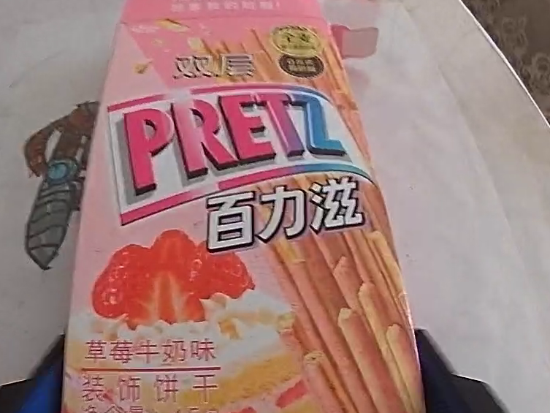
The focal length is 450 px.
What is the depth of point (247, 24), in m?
0.156
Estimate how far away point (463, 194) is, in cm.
14.7
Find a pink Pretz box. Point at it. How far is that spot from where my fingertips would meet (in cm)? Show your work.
Where the fingertips would meet: at (244, 345), depth: about 12.9 cm
Pink Pretz box: at (241, 362), depth: about 9.4 cm
Forward = object depth - fingertip depth = 9.4 - 12.9 = -3.5 cm
Right of the fingertips: about -0.1 cm
Down from the fingertips: about -0.6 cm
Total distance = sqrt(forward^2 + right^2 + down^2) = sqrt((-3.5)^2 + (-0.1)^2 + (-0.6)^2) = 3.6 cm
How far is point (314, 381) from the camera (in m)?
0.091
